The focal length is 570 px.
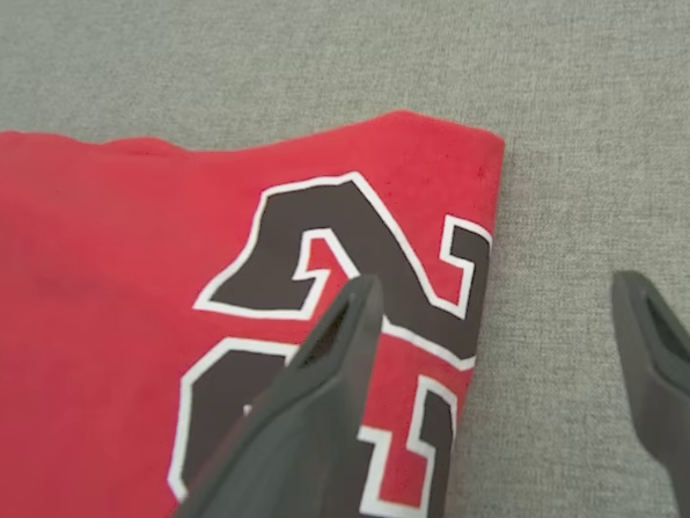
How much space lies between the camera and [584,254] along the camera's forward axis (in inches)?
6.14

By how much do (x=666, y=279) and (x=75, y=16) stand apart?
1.072 ft

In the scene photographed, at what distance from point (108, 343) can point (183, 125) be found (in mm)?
112

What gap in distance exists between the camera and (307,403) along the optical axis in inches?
3.18

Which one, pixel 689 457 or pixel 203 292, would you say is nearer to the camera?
pixel 689 457

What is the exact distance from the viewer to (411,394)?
0.127 m

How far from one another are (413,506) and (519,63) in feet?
0.505

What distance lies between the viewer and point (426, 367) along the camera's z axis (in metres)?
0.131

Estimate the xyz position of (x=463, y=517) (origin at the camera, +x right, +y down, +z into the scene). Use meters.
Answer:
(0.030, 0.065, 0.142)

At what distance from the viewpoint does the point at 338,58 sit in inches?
9.27

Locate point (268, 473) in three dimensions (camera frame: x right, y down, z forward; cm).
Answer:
(-0.9, 2.6, 7.3)

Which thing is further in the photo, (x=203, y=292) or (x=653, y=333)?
(x=203, y=292)

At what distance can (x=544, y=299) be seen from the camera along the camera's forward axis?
0.509ft

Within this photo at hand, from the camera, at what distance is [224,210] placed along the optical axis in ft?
0.576

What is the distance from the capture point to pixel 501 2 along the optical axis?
0.217m

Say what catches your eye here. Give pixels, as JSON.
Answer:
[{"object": "garment", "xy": [58, 327]}]

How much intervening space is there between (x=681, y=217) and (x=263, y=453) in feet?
0.440
